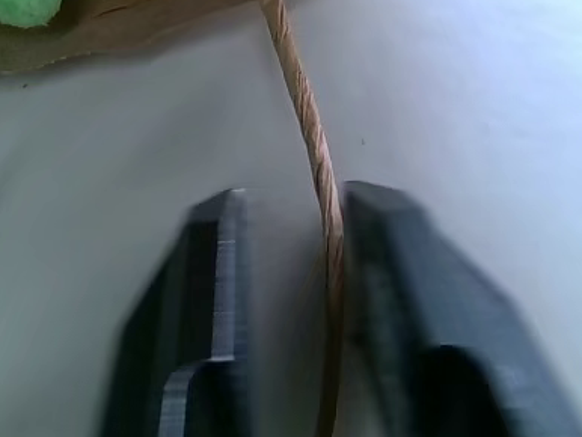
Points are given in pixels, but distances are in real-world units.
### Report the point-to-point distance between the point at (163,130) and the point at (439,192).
Approximately 58mm.

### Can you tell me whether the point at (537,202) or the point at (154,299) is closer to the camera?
That's the point at (154,299).

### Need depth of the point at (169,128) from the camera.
It's about 125mm away.

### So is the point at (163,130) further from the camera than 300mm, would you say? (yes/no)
No.

